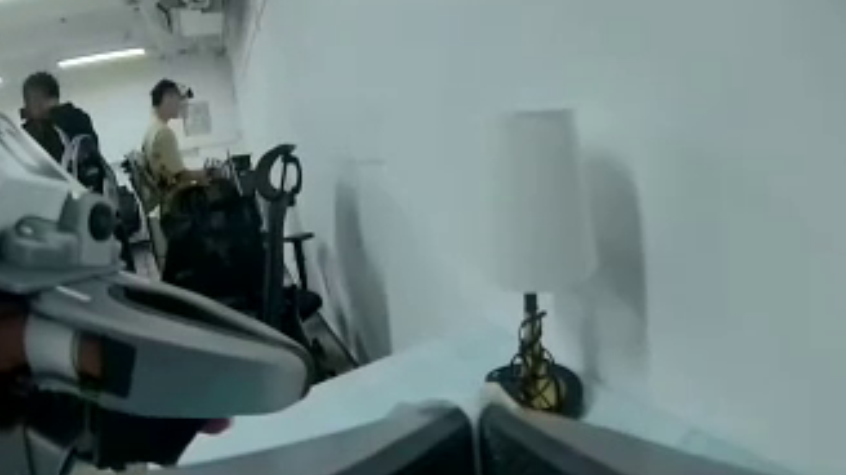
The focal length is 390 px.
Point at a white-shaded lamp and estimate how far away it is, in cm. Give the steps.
Location: (540, 233)
Edge pixels: (485, 266), (593, 263)
Apparent size = √((593 - 485)² + (266 - 263)²) = 108 px
Actual size ≈ 11.2 cm
Depth = focal length · actual size / apparent size = 390 · 11.2 / 108 = 40.4 cm
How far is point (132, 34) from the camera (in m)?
3.577
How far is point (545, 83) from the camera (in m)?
0.516
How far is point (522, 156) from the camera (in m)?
0.366
